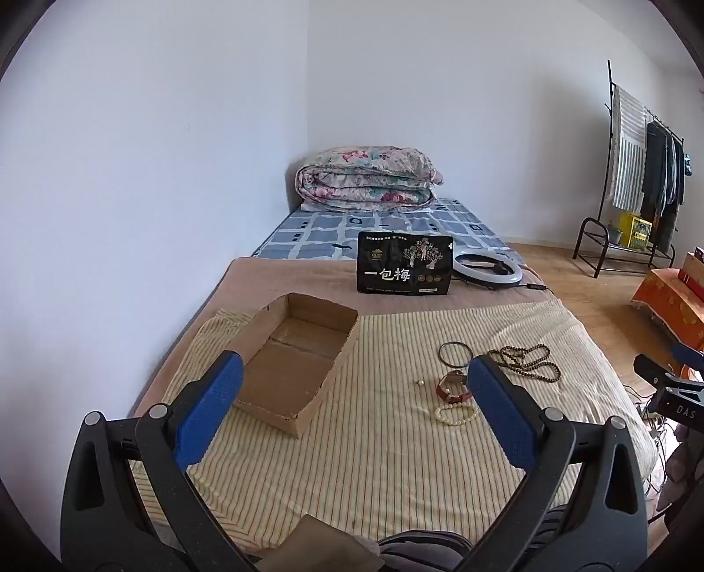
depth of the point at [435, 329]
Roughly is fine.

About 0.5 meters

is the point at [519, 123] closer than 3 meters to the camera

Yes

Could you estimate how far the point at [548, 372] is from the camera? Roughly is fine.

About 0.4 meters

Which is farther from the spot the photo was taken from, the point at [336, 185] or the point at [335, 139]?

The point at [335, 139]

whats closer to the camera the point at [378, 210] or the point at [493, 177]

The point at [378, 210]

